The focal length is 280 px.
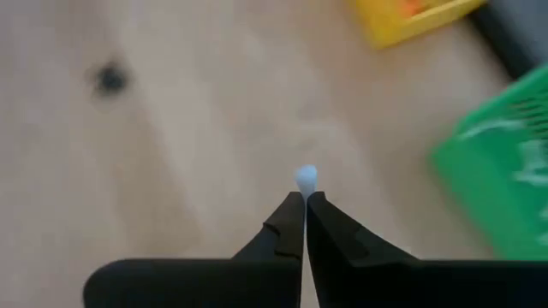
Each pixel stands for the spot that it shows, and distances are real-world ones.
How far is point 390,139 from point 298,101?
89mm

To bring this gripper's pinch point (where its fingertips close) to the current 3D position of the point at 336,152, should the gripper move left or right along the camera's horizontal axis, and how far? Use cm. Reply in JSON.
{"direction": "right", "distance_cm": 4.2}

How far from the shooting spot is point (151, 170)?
0.23m

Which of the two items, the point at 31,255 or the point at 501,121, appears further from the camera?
the point at 501,121

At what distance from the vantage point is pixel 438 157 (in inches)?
9.33

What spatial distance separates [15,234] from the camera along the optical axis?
0.683ft

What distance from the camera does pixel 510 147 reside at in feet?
0.78

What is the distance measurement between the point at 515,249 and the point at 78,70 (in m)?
0.38

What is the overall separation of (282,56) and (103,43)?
0.512 ft

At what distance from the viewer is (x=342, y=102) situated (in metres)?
0.25

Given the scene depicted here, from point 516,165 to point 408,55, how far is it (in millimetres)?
134

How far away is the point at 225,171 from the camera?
230mm

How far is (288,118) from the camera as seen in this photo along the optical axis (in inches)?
9.65

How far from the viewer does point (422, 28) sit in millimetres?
245

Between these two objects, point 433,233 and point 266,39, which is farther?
point 266,39

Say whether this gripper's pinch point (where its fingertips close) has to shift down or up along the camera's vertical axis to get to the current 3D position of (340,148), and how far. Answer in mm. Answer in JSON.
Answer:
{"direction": "up", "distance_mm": 24}

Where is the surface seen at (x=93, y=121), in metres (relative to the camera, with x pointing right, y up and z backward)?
(-0.153, 0.028, -0.232)

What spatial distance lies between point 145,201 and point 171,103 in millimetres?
86

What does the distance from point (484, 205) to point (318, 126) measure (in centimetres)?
14.7

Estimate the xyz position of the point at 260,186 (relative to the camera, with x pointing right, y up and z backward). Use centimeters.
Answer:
(-1.2, -2.6, -22.9)

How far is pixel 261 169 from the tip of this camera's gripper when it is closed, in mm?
125

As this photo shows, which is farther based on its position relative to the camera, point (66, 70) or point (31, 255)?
point (66, 70)

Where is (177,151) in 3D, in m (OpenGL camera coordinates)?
(-0.082, 0.002, -0.232)

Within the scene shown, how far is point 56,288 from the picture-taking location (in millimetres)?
201

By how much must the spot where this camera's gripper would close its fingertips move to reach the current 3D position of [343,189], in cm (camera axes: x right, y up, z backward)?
(4.6, -1.0, -12.3)
